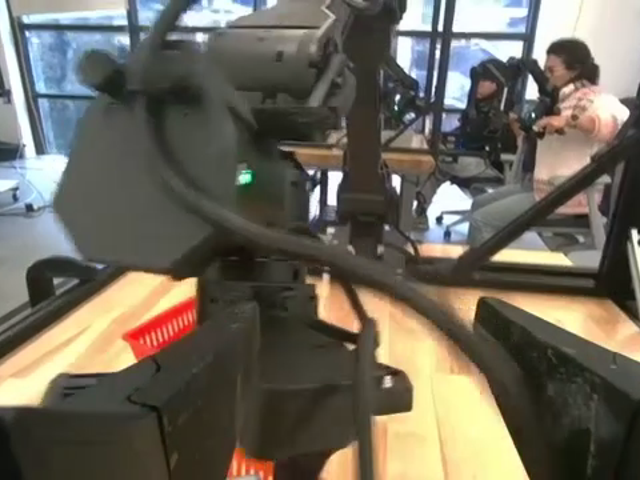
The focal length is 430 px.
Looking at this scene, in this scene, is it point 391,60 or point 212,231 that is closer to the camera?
point 212,231

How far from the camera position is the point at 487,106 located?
2.612 metres

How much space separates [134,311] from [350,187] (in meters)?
0.325

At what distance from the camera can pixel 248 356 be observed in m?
0.095

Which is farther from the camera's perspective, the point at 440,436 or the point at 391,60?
the point at 391,60

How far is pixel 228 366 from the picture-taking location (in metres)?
0.082

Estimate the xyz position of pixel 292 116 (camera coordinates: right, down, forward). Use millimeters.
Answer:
(-12, -54, 190)

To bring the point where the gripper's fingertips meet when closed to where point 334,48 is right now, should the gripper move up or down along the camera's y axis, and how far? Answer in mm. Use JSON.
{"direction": "up", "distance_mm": 123}

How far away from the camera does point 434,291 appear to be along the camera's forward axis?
0.629 metres

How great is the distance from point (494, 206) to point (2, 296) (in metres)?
2.781

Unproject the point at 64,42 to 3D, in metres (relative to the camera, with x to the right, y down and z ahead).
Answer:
(-2.716, -2.110, 4.665)

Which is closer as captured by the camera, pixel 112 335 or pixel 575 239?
pixel 112 335

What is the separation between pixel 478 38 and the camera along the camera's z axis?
4.158 m

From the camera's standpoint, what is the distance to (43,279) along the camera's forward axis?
1.974 feet

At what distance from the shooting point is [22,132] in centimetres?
487.0

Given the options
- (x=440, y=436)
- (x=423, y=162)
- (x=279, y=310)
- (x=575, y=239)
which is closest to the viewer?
(x=279, y=310)

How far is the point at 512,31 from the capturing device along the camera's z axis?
4.051m

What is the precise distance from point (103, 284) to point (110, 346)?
0.163 metres

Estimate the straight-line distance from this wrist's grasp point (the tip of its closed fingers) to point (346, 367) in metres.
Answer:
0.067

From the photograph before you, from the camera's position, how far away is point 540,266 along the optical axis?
0.684 meters

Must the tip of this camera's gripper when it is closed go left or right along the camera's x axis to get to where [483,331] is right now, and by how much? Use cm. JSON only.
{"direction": "right", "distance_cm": 2.5}

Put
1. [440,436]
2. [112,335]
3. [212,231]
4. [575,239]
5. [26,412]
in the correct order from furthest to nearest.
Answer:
[575,239]
[112,335]
[440,436]
[212,231]
[26,412]

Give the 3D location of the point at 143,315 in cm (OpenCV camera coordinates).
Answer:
(-22.4, 9.6, 55.5)

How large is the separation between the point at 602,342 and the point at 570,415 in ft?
1.763

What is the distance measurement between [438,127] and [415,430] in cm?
203.4

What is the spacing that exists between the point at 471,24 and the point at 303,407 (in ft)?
15.668

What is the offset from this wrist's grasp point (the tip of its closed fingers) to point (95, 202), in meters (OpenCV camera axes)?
(-0.086, -0.032, 0.033)
